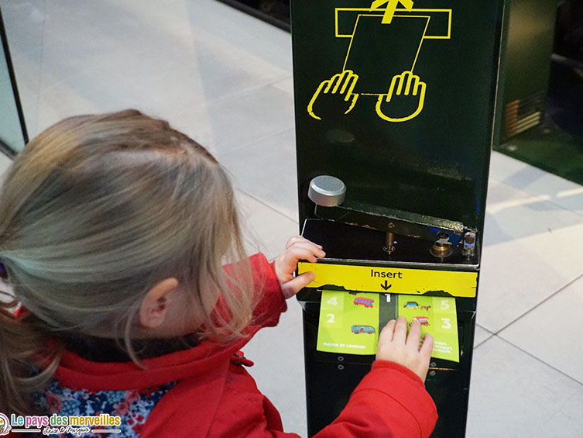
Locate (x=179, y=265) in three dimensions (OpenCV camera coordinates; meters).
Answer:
(-0.14, 0.06, 0.90)

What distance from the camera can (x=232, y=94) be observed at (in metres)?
3.54

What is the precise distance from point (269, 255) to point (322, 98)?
1.46m

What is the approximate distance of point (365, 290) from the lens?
1.15 meters

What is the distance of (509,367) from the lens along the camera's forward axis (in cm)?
205

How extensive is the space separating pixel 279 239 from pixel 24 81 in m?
1.66

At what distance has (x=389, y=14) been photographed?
1.02 meters

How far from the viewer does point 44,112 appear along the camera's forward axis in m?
3.41

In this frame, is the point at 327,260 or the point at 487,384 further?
the point at 487,384

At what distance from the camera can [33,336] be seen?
95 centimetres

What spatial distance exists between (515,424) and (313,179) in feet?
3.56

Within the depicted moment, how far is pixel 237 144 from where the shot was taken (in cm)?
315

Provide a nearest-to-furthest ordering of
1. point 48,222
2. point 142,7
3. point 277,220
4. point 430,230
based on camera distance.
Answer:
point 48,222
point 430,230
point 277,220
point 142,7

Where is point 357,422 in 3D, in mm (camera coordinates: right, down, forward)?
(86, 265, 960)

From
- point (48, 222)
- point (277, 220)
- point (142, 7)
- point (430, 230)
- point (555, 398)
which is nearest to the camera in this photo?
point (48, 222)

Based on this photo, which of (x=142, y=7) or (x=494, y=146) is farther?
(x=142, y=7)

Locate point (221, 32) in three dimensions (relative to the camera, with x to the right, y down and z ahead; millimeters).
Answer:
(-399, -1057, 4166)

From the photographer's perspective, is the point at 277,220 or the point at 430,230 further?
the point at 277,220

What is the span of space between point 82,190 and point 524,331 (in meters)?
1.65

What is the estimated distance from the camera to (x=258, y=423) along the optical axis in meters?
0.97

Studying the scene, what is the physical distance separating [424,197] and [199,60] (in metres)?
2.90

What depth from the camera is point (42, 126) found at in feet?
10.8

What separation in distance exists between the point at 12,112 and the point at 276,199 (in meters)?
1.21
